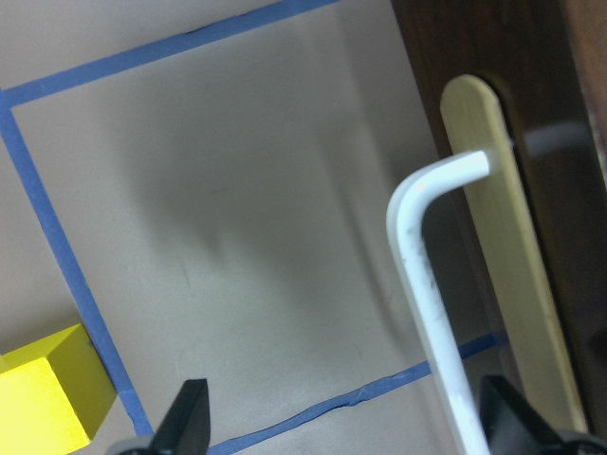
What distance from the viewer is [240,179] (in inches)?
10.39

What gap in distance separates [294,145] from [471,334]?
173 mm

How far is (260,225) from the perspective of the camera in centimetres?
26.9

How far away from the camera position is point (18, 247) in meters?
0.251

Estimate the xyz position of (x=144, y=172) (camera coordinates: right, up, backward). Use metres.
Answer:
(-0.094, 0.033, -0.256)

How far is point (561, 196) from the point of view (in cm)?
12.7

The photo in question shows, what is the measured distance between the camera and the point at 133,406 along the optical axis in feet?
0.889

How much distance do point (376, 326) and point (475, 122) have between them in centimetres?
17.0

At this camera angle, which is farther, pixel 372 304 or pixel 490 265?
pixel 372 304

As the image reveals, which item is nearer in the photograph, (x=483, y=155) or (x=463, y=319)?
(x=483, y=155)

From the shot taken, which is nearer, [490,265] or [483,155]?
[483,155]

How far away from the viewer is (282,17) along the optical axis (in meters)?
0.257

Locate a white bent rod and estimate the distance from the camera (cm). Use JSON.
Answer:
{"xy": [418, 246], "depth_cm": 14.5}

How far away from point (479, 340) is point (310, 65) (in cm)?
21.1

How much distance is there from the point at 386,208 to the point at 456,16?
5.59 inches

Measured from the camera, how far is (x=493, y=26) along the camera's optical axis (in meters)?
0.131

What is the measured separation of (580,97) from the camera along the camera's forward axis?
10.9 centimetres

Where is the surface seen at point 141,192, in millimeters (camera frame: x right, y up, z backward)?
(-96, 21, -257)
